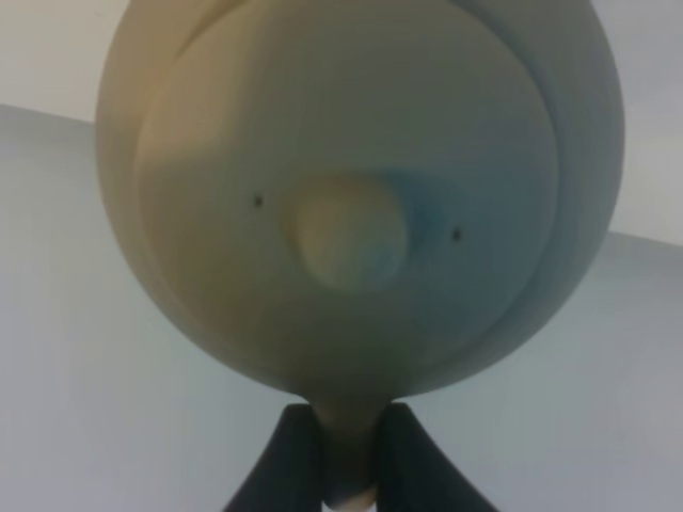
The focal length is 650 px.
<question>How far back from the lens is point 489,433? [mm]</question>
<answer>424 millimetres</answer>
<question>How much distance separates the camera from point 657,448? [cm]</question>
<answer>43.7 centimetres</answer>
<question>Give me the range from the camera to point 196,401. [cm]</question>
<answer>44.4 centimetres</answer>
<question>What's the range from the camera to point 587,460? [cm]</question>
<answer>42.9 centimetres</answer>
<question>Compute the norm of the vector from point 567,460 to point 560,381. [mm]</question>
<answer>51 millimetres</answer>
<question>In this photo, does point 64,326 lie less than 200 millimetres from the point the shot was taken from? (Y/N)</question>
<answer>N</answer>
